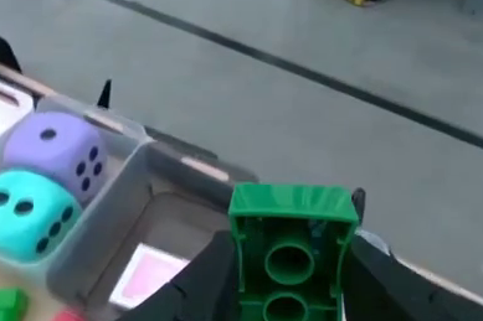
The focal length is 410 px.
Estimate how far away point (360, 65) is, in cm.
220.5
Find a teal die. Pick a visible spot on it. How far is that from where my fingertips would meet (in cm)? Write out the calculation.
Where the fingertips would meet: pixel (291, 250), depth ≈ 10.9 cm
Teal die: pixel (21, 211), depth ≈ 37.5 cm
Forward = object depth - fingertip depth = 37.5 - 10.9 = 26.6 cm
Right of the fingertips ≈ -22.6 cm
Down from the fingertips ≈ 0.9 cm
Distance = √(forward² + right² + down²) = √(26.6² + (-22.6)² + 0.9²) = 34.9 cm
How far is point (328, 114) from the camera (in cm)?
193.4
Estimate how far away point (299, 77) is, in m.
2.09
